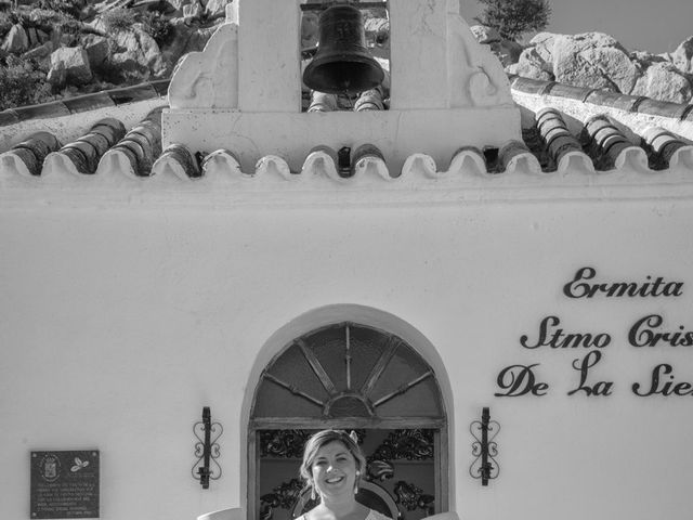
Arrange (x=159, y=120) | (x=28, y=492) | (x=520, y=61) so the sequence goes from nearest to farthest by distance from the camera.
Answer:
(x=28, y=492)
(x=159, y=120)
(x=520, y=61)

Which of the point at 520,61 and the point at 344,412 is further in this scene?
the point at 520,61

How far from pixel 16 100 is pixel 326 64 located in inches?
1061

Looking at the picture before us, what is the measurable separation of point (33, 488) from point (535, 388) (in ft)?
11.1

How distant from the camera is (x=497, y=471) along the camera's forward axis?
8.02 meters

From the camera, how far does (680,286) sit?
322 inches

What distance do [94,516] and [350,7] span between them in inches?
151

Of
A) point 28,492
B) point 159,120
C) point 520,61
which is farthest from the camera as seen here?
point 520,61

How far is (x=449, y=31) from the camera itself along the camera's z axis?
29.2ft

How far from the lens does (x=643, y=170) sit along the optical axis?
26.5 feet

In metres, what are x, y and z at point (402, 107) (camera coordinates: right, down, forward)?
(0.41, -1.11, 8.87)

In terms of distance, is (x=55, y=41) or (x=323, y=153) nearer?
(x=323, y=153)

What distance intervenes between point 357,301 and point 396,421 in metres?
0.97

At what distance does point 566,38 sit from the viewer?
34.1 m

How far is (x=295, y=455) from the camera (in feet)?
28.3

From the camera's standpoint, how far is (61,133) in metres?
10.0

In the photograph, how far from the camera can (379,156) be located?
27.3 ft

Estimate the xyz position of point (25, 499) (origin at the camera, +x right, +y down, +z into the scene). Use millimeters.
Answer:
(-2123, 1586, 8047)

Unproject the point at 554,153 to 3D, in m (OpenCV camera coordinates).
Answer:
(1.45, -0.74, 8.48)

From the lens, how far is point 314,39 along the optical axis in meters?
32.7

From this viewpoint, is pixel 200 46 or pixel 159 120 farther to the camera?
pixel 200 46

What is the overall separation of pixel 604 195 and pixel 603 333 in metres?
0.92

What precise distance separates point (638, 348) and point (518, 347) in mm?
808
